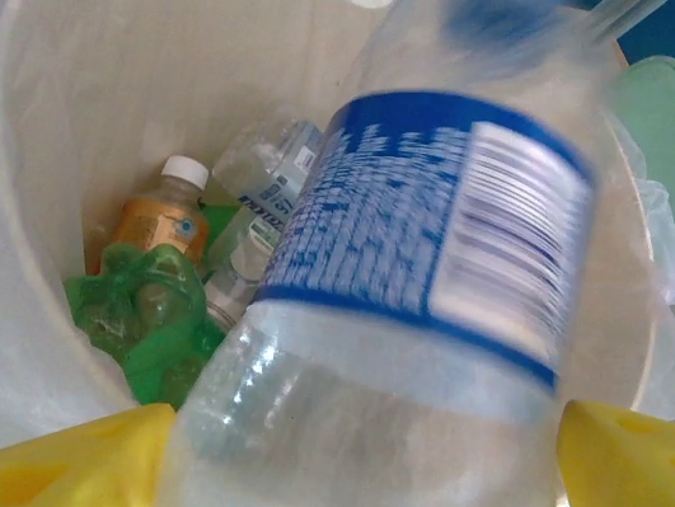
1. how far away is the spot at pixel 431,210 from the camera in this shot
Depth: 9.3 cm.
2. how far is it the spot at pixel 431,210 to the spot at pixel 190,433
Best guess: 5.8 cm.
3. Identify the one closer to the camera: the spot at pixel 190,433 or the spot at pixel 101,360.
Going with the spot at pixel 190,433.
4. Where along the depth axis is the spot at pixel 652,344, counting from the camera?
It's roughly 19.9 cm from the lens.
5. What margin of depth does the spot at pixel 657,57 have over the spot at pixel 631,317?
The spot at pixel 657,57 is farther by 30.0 cm.
